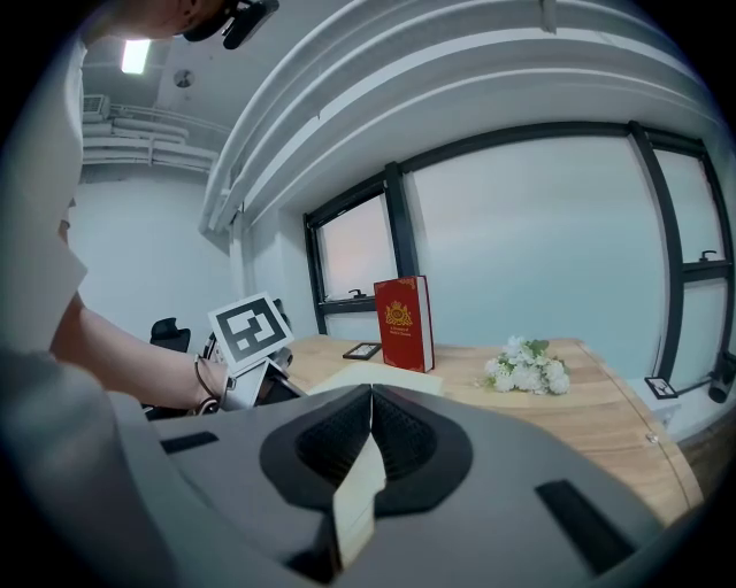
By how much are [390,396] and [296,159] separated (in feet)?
4.870

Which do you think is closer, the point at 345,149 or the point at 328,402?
the point at 328,402

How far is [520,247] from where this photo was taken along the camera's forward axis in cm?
72.1

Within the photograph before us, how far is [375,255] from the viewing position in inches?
47.62

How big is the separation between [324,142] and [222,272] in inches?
68.20

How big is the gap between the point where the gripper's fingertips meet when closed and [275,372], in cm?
8.6

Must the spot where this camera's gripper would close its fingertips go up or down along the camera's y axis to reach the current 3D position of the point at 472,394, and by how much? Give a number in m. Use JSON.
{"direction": "down", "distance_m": 0.154}

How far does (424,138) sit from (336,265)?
1099mm

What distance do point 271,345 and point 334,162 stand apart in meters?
1.179

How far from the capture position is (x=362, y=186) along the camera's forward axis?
112.3cm

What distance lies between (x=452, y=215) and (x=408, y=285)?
737mm

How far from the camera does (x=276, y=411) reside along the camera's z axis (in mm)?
65

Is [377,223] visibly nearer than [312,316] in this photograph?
Yes

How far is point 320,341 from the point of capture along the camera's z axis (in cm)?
95.5

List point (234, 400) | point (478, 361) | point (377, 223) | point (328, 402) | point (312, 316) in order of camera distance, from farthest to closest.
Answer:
point (312, 316)
point (377, 223)
point (478, 361)
point (234, 400)
point (328, 402)

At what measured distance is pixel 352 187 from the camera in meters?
1.173

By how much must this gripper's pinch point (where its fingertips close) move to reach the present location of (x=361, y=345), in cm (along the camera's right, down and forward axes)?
(-3.8, 15.8, 65.5)

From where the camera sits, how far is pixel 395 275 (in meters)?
1.144

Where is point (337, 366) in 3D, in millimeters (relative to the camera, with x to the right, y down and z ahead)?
(-120, 242, 581)

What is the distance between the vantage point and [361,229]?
1238 mm

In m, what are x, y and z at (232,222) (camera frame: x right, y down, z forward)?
(-1.487, -0.812, 1.489)

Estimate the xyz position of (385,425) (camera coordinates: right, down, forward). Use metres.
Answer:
(0.008, 0.072, 0.085)

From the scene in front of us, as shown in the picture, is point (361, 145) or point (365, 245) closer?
point (361, 145)

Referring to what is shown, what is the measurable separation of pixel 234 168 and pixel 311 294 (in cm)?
191.7

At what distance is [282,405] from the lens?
7.0 cm

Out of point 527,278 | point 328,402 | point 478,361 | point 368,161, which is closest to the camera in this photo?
point 328,402

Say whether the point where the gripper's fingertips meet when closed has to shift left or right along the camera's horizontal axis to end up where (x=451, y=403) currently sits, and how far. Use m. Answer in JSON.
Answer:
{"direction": "right", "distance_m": 0.047}
